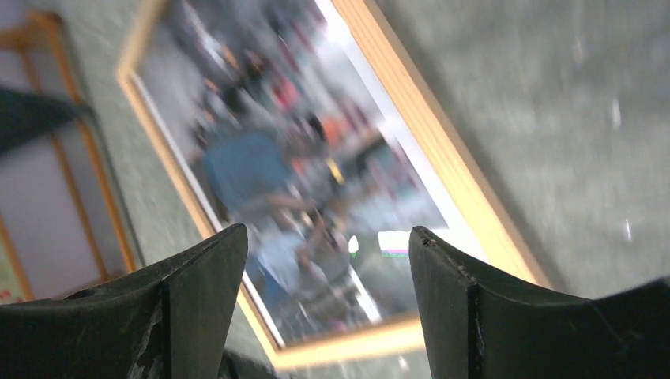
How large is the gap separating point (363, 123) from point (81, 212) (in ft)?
2.33

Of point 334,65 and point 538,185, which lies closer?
point 538,185

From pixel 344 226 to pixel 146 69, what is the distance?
0.34m

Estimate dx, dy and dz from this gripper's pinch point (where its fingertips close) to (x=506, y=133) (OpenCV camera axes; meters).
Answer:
(0.112, -0.054, 0.070)

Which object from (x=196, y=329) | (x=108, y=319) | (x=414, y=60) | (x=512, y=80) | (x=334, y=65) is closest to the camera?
(x=108, y=319)

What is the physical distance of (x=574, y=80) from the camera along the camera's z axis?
191 mm

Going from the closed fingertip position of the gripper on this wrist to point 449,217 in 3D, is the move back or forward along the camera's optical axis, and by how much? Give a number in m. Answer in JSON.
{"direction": "forward", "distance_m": 0.100}

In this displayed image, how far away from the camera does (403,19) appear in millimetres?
238

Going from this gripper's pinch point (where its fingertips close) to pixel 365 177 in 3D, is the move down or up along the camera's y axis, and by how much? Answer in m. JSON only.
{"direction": "up", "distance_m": 0.028}

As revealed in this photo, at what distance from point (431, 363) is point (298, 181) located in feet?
0.80

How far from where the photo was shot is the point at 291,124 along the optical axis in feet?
1.06

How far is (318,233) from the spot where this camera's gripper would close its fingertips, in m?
0.19

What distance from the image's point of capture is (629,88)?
0.586ft

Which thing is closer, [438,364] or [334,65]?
[438,364]

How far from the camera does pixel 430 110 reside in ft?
0.76

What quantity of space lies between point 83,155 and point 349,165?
23.22 inches

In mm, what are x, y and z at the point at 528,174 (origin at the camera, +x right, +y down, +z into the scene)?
(120, -9, 218)

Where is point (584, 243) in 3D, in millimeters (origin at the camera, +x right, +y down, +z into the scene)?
(150, 34, 210)

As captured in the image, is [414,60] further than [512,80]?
Yes

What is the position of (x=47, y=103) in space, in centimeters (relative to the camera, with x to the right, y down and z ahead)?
(-23.1, -6.7, 26.6)

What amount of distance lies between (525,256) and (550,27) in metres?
0.14

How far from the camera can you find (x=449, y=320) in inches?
3.70

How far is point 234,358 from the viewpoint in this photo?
0.52 meters

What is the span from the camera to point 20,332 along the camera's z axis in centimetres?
4.6

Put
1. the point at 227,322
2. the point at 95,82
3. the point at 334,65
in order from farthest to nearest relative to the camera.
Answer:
the point at 95,82 > the point at 334,65 > the point at 227,322

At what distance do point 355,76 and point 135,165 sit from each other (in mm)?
441

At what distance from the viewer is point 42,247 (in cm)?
64.5
